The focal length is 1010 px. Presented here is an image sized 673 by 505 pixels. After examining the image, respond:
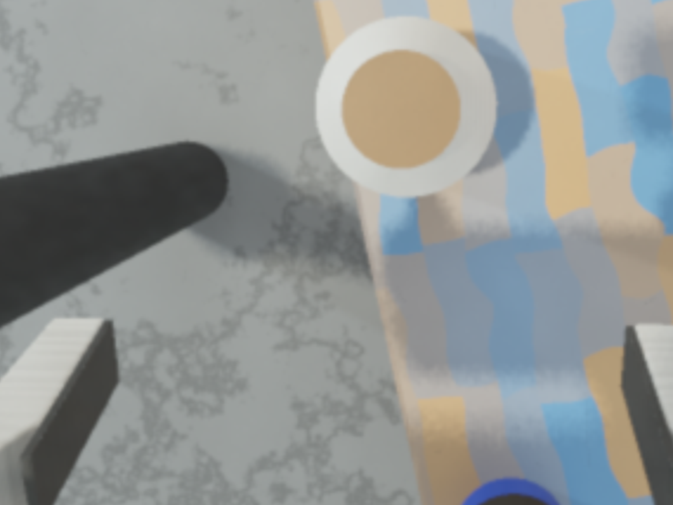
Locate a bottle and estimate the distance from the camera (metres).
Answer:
[407,107], 0.249 metres

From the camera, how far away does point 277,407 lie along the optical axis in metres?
1.171

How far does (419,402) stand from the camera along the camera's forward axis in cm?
38.7

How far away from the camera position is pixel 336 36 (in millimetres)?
368

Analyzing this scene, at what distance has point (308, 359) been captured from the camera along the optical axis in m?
1.159
